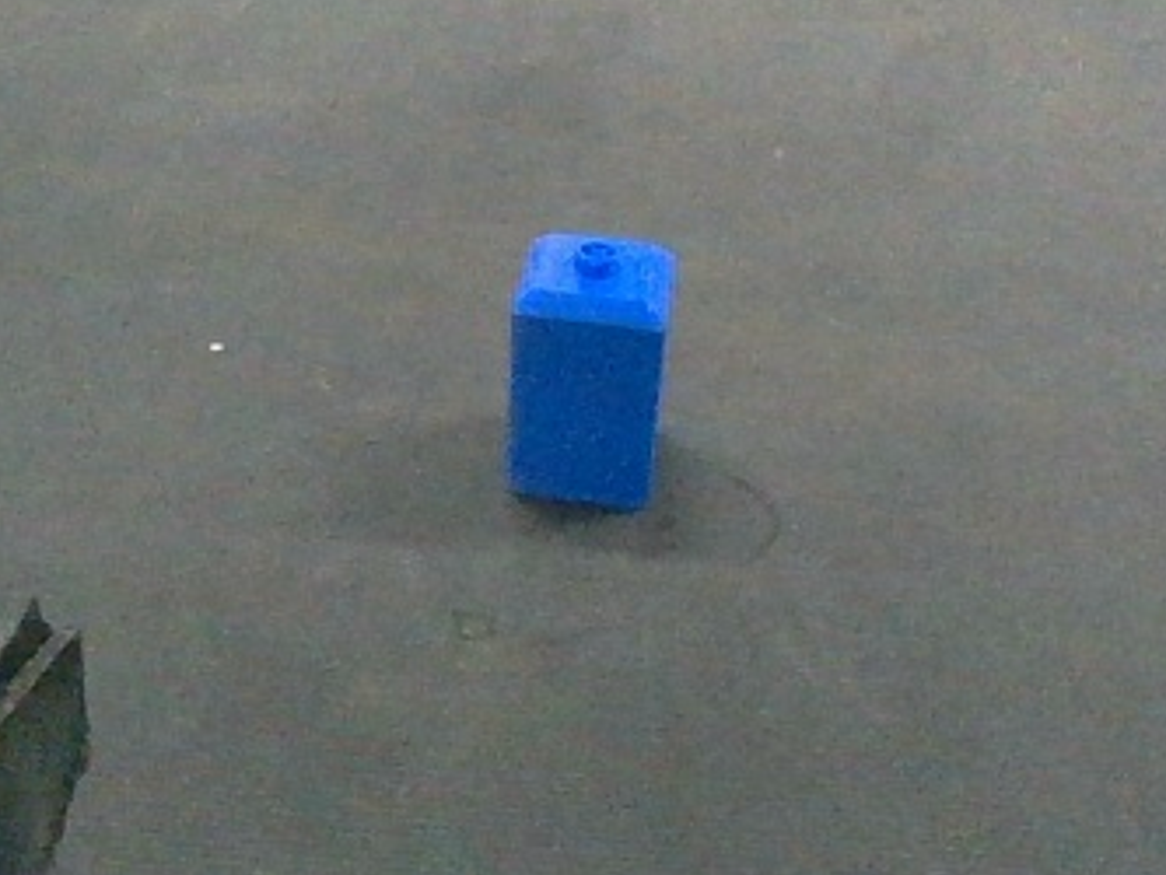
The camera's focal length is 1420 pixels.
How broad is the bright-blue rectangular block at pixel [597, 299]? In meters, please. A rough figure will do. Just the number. 0.04
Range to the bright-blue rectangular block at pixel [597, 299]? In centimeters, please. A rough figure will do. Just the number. 41
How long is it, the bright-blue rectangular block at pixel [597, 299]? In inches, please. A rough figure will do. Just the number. 3
